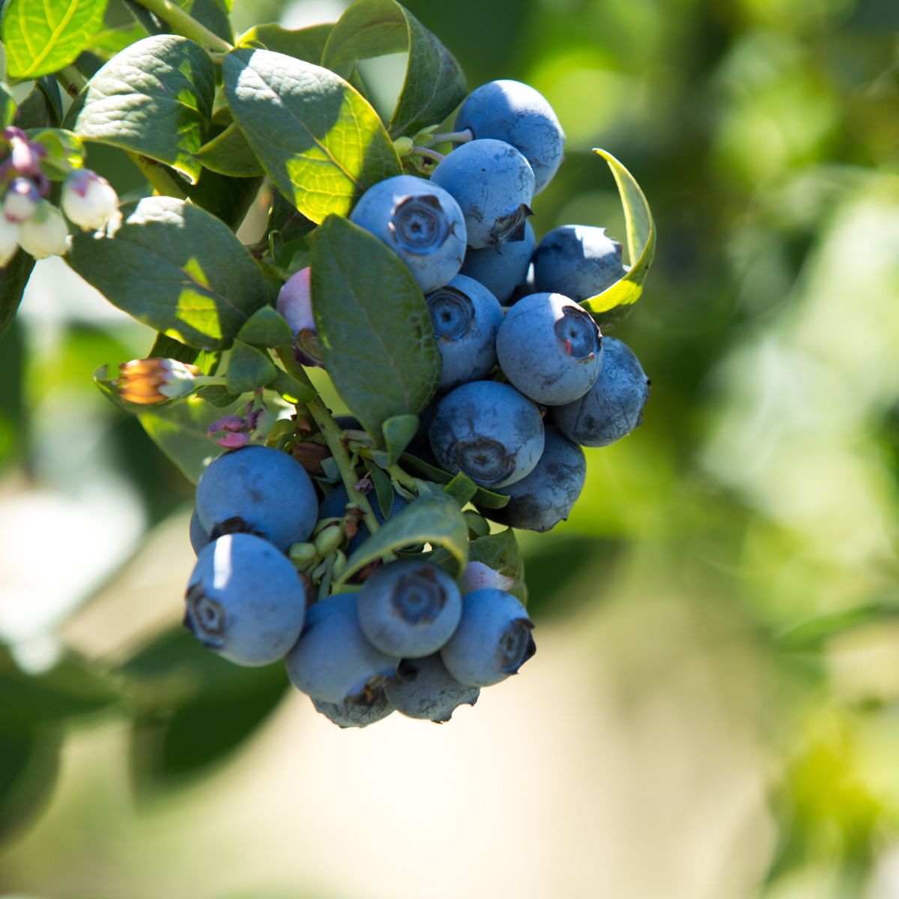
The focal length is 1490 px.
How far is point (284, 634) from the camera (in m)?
0.171
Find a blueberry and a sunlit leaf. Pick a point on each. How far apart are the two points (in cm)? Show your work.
Blueberry: pixel (244, 601), depth ≈ 16.8 cm
Sunlit leaf: pixel (634, 243), depth ≈ 19.5 cm
Gap in the image plane ≈ 6.5 cm
Depth gap = 19.5 - 16.8 = 2.7 cm
Distance = √(gap in the image plane² + depth gap²) = √(6.5² + 2.7²) = 7.0 cm
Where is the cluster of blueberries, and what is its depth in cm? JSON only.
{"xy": [468, 427], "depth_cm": 18.1}
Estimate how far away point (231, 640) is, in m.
0.170
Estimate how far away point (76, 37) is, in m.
0.192
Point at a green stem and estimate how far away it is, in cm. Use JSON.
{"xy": [331, 440], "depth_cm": 18.3}
